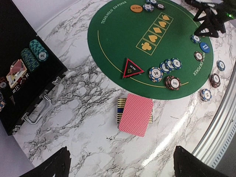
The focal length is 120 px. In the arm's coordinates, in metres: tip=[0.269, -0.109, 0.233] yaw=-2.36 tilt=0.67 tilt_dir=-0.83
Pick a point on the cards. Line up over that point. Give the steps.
Cards: at (135, 114)
Spot straight below the gripper: (119, 132)
Error right in the image ≈ 0.039 m
Error up in the image ≈ 0.045 m
Image right, in the arm's axes = (cos(yaw), sin(yaw)) = (cos(-2.36), sin(-2.36)) = (-0.710, -0.704)
Image up, in the arm's axes = (-sin(yaw), cos(yaw)) = (0.704, -0.710)
Move = error right × image right + error up × image up = 0.039 × (-0.710, -0.704) + 0.045 × (0.704, -0.710) = (0.004, -0.059) m
Goal = tip + move = (0.269, -0.109) + (0.004, -0.059) = (0.273, -0.168) m
Length of the move = √(0.004² + (-0.059)²) = 0.059 m
Already lined up (within 0.02 m)? 0.059 ≥ 0.02, so no
